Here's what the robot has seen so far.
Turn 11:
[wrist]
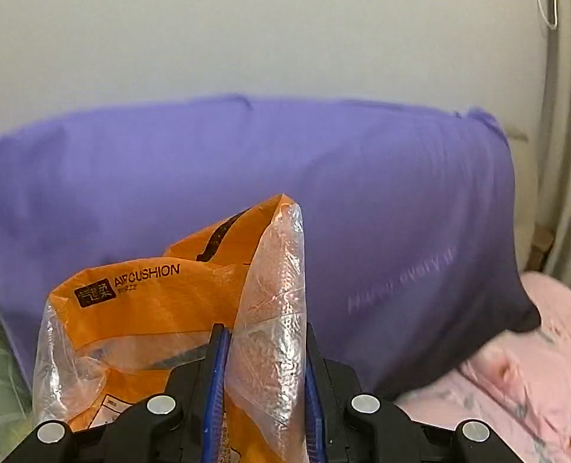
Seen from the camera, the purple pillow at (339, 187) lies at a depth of 0.482 m.
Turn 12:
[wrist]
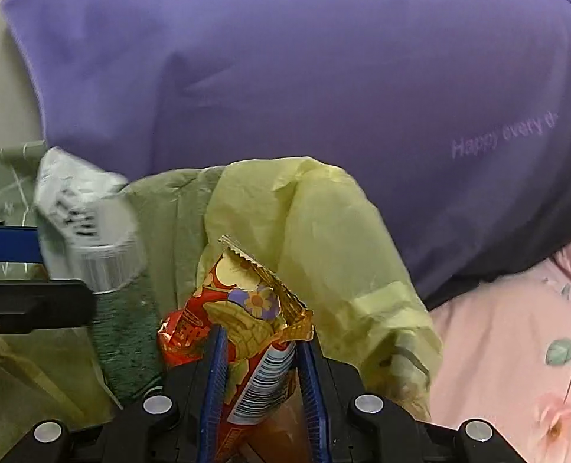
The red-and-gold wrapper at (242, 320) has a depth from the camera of 0.123 m.
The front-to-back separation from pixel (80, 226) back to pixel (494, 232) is 0.377 m.
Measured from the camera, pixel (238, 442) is 0.118 m away.
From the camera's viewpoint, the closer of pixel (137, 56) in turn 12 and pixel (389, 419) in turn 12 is pixel (389, 419) in turn 12.
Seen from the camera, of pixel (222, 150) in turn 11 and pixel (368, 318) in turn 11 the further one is pixel (368, 318) in turn 11.
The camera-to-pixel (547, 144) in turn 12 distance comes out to 0.492 m.
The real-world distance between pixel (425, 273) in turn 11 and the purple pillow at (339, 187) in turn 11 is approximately 0.267 m.
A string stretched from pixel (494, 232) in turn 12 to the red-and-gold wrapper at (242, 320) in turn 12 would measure 0.505 m.
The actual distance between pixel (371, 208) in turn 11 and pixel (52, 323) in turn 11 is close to 0.449 m.
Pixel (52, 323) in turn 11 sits 0.148 m from the camera.
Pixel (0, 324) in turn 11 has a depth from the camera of 0.302 m.
